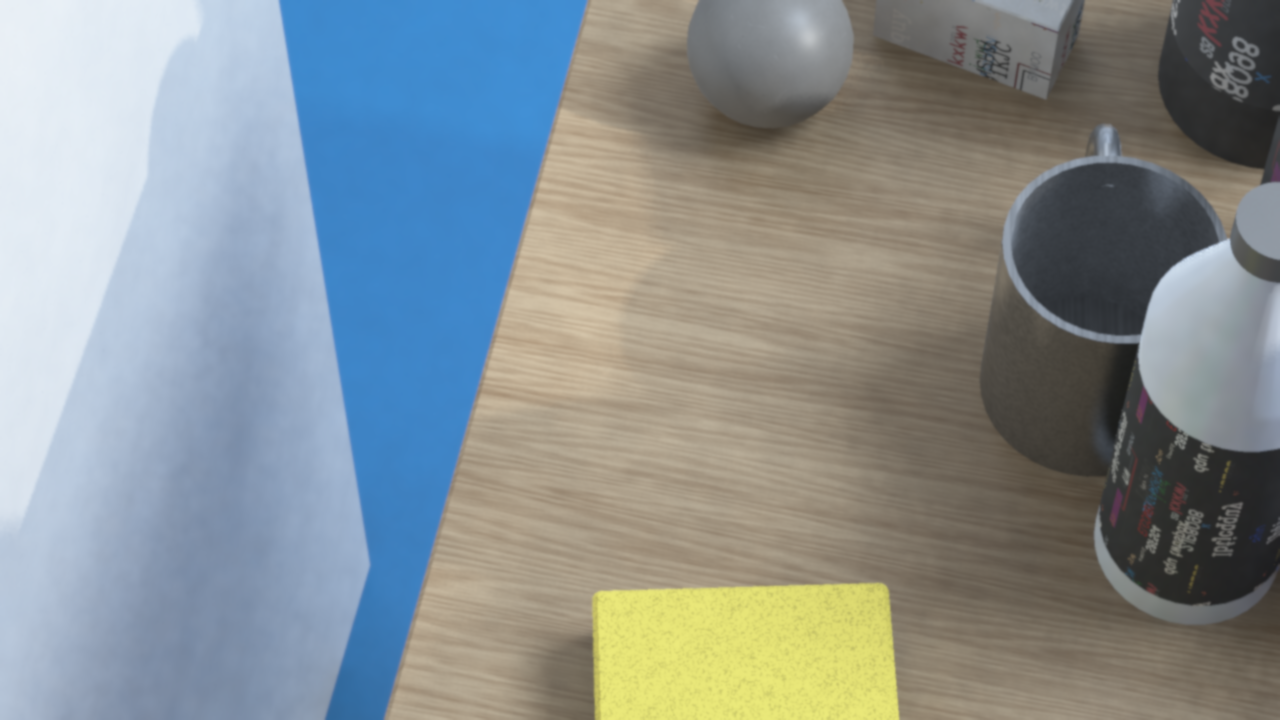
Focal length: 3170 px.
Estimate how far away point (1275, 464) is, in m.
1.07
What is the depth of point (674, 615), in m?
1.13
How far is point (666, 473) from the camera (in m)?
1.20
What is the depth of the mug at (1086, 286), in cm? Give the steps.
True span ≈ 12.1 cm
Endpoints: (1007, 442), (1149, 162)
Span in pixels = √((1149 − 1007)² + (442 − 162)²) = 314 px
Distance = focal length × true span / span in pixels = 3170 × 12.1 / 314 = 122.2 cm
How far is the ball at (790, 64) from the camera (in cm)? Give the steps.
True span ≈ 6.4 cm
Endpoints: (689, 64), (850, 64)
Span in pixels = 850 − 689 = 161 px
Distance = focal length × true span / span in pixels = 3170 × 6.4 / 161 = 126.0 cm
